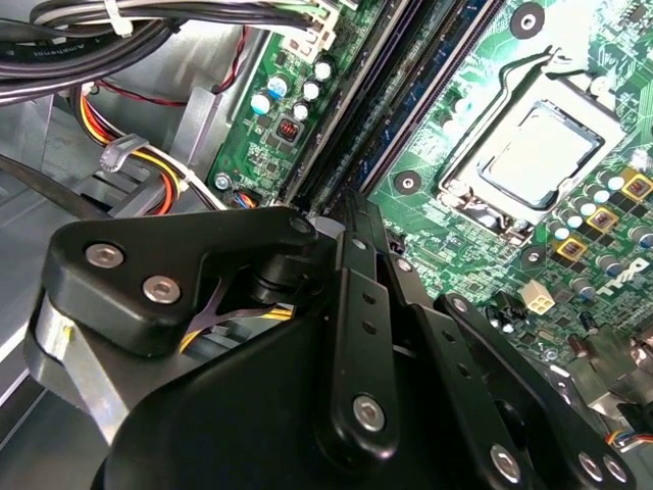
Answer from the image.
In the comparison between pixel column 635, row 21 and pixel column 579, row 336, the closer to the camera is pixel column 635, row 21.
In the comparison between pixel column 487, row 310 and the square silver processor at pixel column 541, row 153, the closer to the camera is the square silver processor at pixel column 541, row 153.
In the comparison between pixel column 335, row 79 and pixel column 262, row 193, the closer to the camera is pixel column 335, row 79.
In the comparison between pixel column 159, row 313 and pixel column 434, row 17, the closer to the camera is pixel column 159, row 313.
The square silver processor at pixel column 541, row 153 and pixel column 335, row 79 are 91 mm apart.
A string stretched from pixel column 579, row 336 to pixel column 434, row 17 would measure 186 mm.
